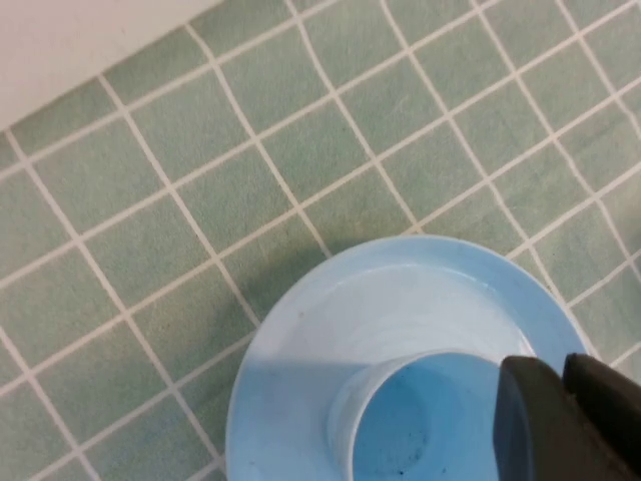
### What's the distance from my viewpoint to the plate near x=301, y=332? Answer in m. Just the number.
0.291

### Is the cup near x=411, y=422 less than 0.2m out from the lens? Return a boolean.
false

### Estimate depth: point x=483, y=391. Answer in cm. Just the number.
25.6

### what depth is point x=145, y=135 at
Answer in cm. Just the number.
29.3

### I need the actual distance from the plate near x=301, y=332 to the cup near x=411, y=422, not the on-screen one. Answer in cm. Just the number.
7.0

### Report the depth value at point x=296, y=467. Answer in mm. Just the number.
285

